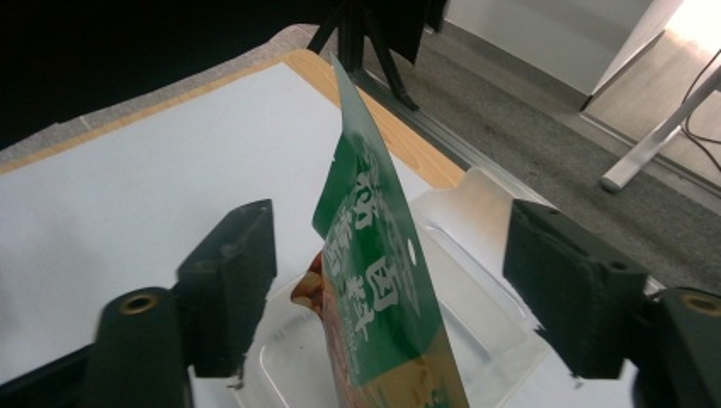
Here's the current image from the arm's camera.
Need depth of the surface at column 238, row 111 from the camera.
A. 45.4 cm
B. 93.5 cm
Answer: A.
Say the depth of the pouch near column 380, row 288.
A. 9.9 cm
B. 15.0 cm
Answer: B.
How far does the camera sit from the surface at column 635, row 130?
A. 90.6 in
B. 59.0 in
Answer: B.
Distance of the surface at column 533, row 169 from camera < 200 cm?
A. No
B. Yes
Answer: B.
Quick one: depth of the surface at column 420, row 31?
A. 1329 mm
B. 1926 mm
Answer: A.
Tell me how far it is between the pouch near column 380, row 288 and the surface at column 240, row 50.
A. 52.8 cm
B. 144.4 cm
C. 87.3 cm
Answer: B.
